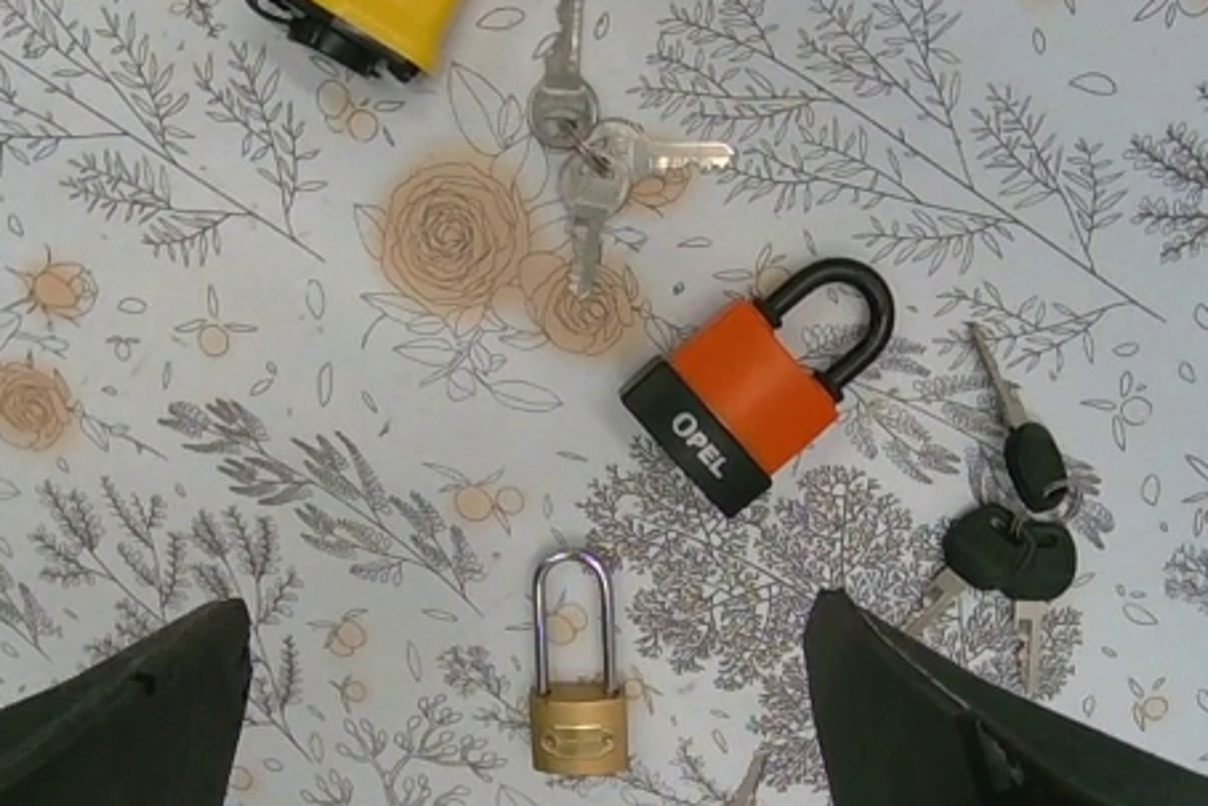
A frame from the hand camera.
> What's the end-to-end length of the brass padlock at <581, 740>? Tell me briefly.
Best guess, 70 millimeters.
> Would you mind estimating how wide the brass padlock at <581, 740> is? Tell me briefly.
roughly 24 millimeters
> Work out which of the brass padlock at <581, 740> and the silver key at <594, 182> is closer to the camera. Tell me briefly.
It looks like the silver key is nearer.
